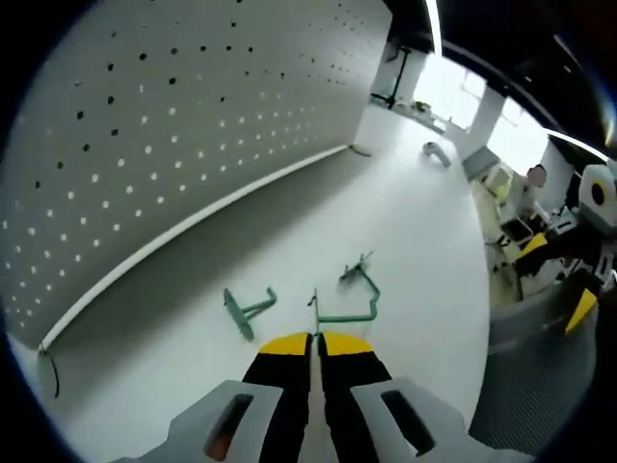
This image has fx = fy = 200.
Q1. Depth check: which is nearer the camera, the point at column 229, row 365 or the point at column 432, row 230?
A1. the point at column 229, row 365

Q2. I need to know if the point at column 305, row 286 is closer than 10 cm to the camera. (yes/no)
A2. no

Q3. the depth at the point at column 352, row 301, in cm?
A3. 18.2 cm

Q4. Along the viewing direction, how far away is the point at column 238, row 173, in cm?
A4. 22.6 cm

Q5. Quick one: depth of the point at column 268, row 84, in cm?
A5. 17.4 cm

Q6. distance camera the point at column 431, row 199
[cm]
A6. 37.2 cm

